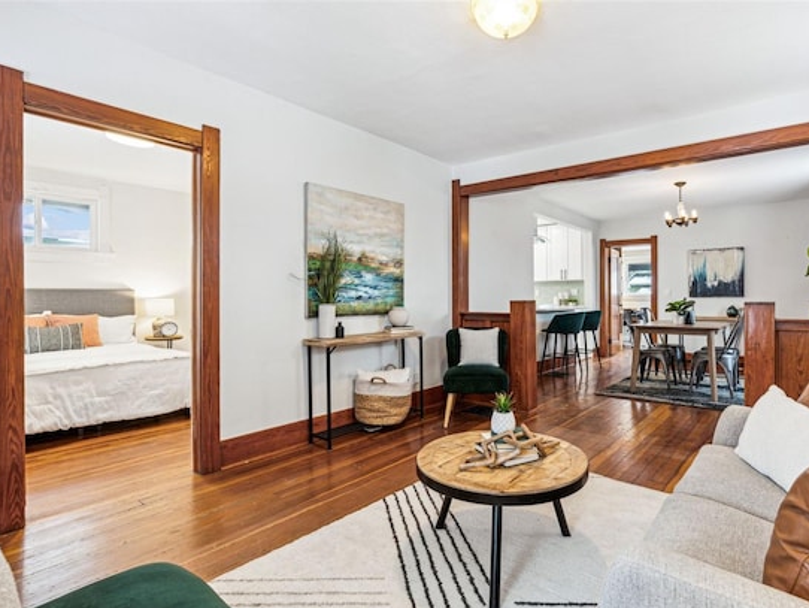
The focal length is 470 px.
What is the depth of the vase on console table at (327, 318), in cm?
362.3
